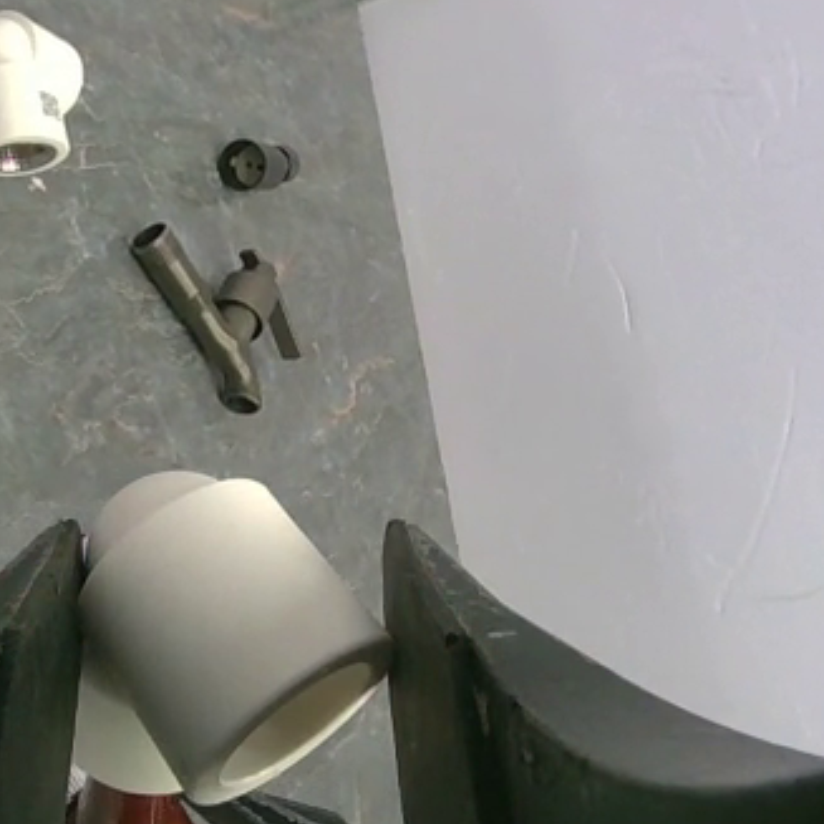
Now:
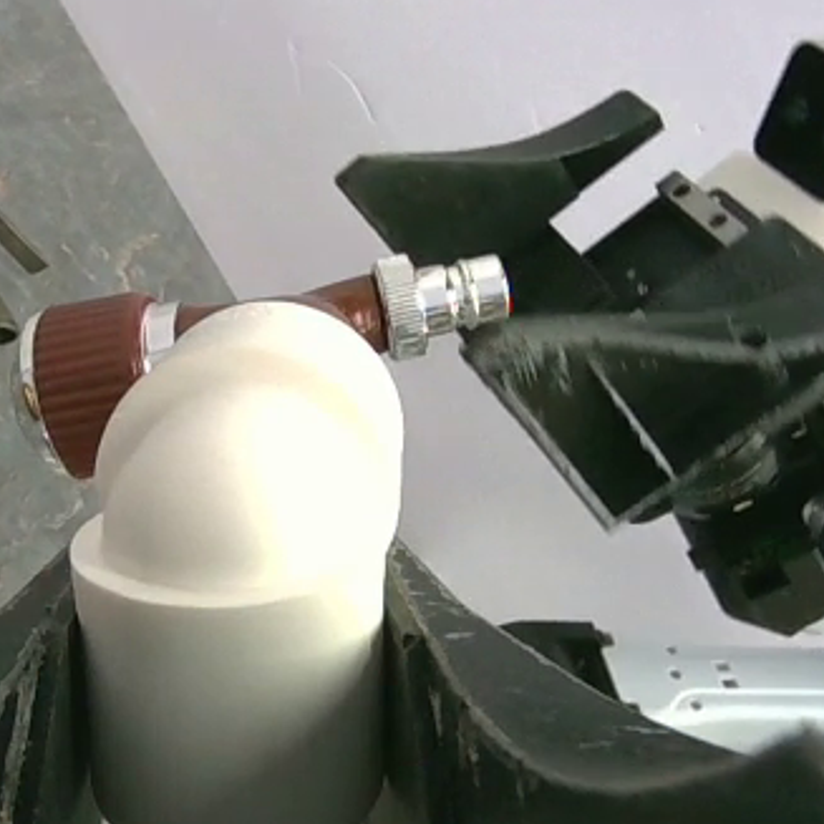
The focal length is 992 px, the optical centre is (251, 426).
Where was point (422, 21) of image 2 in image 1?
[711, 255]
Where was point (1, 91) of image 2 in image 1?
[309, 188]
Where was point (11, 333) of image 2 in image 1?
[252, 406]
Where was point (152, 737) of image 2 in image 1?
moved
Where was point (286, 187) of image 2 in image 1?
[522, 360]
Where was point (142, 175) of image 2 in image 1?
[396, 301]
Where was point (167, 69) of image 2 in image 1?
[452, 215]
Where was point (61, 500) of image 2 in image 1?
hidden
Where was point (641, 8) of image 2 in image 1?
out of view
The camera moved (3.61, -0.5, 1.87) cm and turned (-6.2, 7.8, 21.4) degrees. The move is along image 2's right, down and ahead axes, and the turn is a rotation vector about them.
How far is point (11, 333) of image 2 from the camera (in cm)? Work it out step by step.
Match in image 1: (252, 406)
Lens distortion: small
With the camera's turn undone = (252, 406) rotated by (6.2, -7.8, -21.4) degrees = (91, 326)
Parallax in x = 91 − 11 = 80 px
Pixels from centre = 91 − 251 = -160 px
Depth = (focal length × move right − pixels from centre × move ahead) ÷ parallax = (992 × 3.61 − (-160) × 1.87) ÷ 80 = (3581.12 − (-299.2)) ÷ 80 = 3880.32 ÷ 80 = 48.5 cm
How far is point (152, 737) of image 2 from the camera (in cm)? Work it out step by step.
Match in image 1: it moved, so can't triangulate
Estimated depth ≈ 10.3 cm
